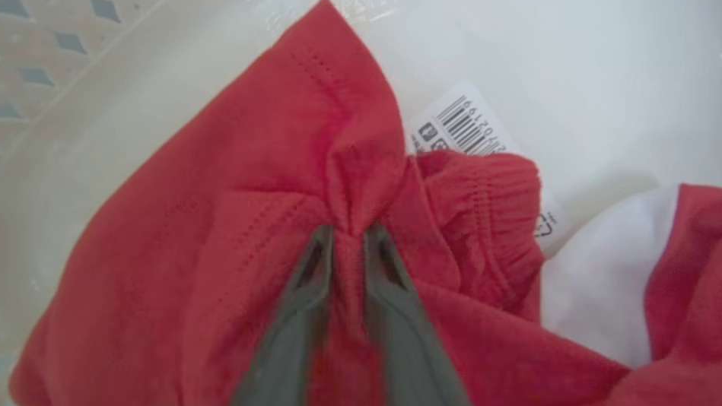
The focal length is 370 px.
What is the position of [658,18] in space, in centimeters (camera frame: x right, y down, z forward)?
(10.6, -6.6, 13.3)

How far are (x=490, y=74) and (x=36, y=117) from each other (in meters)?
0.152

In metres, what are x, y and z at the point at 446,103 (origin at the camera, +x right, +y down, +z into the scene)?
(0.030, -0.035, 0.132)

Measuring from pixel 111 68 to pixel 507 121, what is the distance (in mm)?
136

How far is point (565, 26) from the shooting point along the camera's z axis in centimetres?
13.6

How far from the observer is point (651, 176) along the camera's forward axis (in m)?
0.136

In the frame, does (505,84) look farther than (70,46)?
Yes

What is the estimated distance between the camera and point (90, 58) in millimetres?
113

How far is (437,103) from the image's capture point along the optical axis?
13.2cm

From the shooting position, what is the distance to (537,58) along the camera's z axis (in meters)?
0.135

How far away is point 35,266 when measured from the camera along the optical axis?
118 millimetres

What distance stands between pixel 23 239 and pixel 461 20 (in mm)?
168

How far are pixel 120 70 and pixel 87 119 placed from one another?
0.81 inches

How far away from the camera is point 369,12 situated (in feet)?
0.417

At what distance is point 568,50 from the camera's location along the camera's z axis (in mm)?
136

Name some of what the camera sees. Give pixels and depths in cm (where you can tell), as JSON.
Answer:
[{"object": "clothing", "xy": [224, 183]}, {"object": "white label", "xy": [468, 124], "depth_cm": 13.3}]

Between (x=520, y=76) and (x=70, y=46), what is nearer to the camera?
(x=70, y=46)
